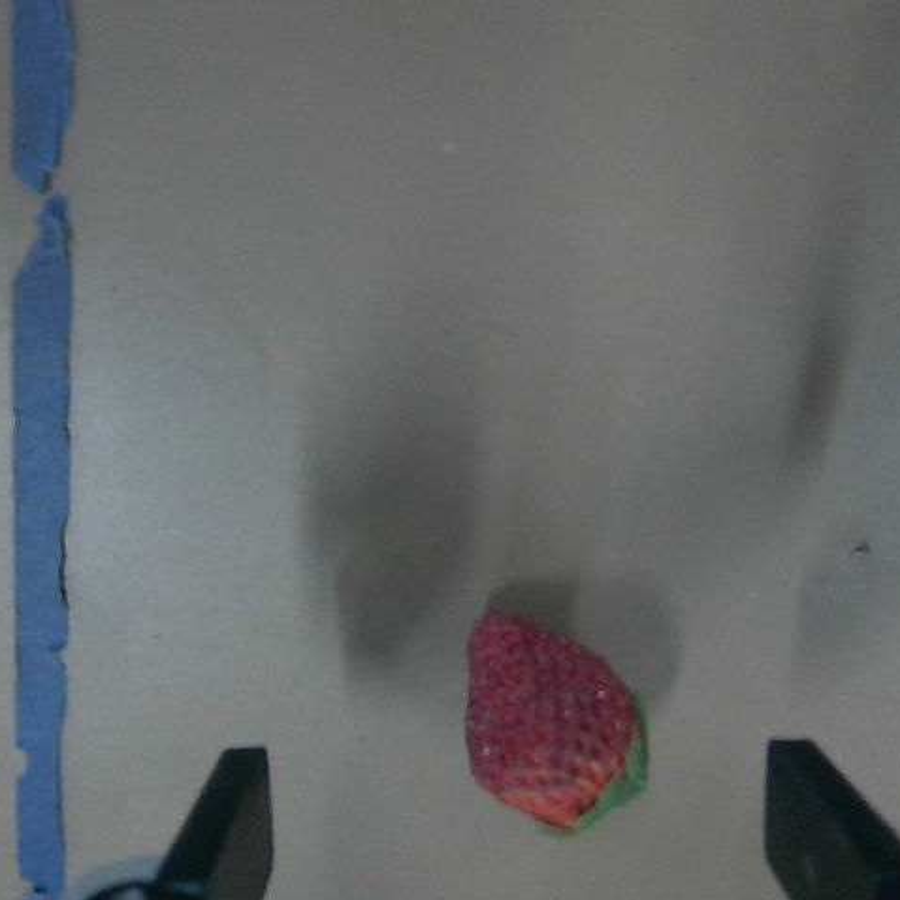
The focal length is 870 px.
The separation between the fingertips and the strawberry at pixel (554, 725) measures 2 centimeters.
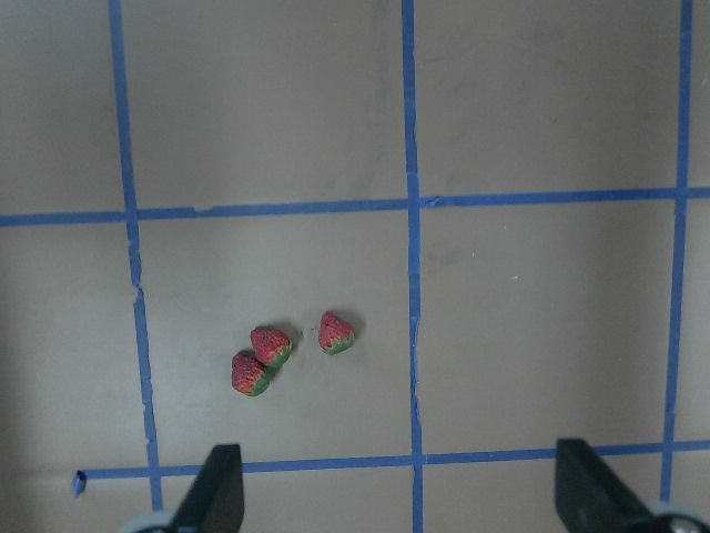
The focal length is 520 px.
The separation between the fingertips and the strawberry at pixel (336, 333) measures 28 centimeters.
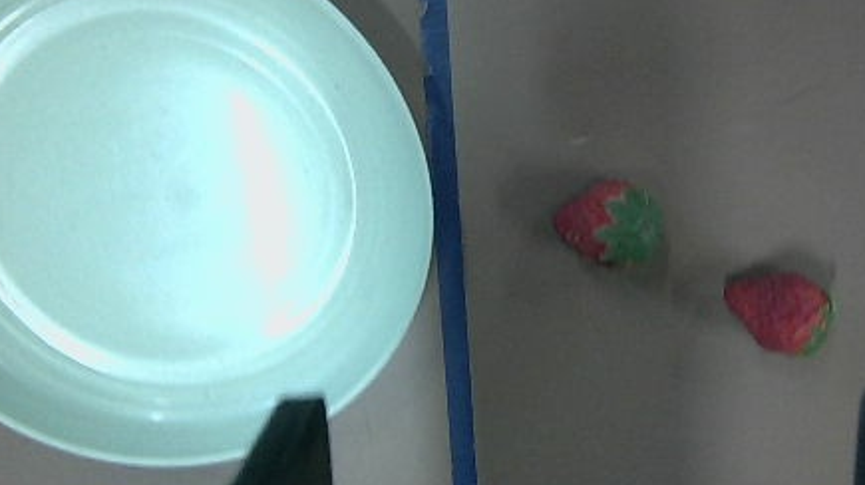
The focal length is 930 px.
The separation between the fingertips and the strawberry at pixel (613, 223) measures 16 centimeters.
